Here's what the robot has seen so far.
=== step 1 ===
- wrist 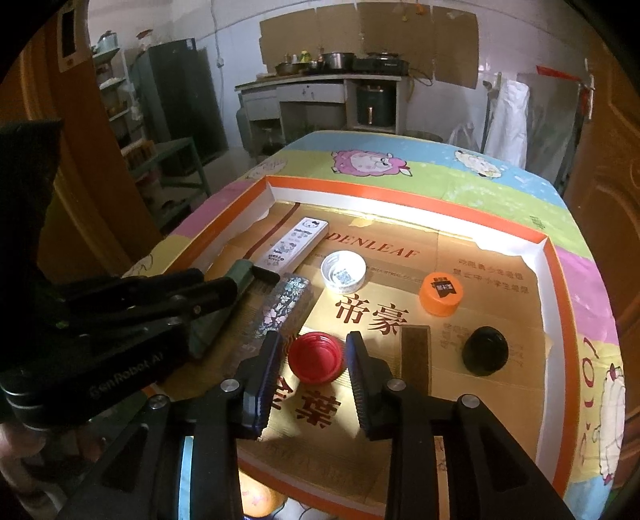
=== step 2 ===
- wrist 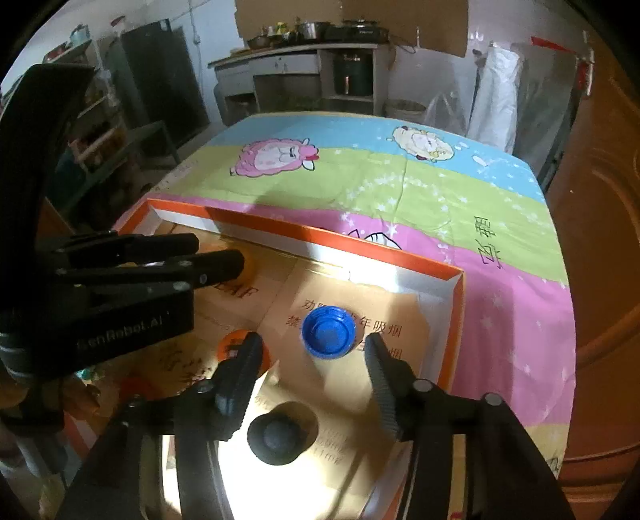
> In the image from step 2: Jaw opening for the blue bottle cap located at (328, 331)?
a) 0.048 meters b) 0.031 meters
b)
